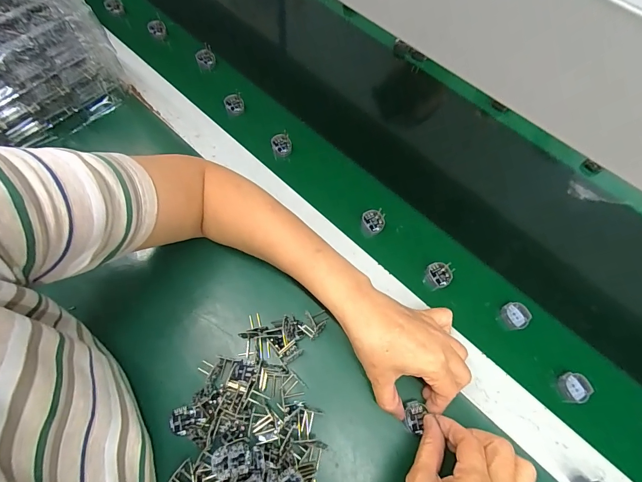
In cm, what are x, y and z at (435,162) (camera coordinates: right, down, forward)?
(33.8, -23.3, 103.1)

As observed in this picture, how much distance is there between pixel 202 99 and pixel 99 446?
0.436m

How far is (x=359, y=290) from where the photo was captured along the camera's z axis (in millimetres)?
311

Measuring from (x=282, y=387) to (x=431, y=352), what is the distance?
5.99 inches

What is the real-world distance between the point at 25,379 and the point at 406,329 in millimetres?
272

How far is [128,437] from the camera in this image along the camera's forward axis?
0.290 metres

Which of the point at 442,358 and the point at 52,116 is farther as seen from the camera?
the point at 52,116

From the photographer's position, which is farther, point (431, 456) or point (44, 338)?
point (431, 456)

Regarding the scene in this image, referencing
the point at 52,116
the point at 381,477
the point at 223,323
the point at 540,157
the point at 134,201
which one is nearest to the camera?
the point at 134,201

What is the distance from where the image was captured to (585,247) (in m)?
0.848

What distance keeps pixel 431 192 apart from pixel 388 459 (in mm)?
859

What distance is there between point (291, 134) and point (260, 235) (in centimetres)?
20.5

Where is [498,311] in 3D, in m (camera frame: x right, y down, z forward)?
(0.204, 0.081, 0.401)

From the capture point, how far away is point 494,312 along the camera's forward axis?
402 millimetres

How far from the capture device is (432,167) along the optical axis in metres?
1.048

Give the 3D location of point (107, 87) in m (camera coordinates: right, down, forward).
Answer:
(-0.289, -0.207, 0.472)

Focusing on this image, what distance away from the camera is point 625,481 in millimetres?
325

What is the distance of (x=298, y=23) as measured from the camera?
0.867 m

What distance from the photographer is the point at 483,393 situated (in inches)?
13.92

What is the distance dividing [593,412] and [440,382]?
206 mm

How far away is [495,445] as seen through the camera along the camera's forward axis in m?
0.283

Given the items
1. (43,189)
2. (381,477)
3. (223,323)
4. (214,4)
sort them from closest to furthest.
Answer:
(43,189) → (381,477) → (223,323) → (214,4)
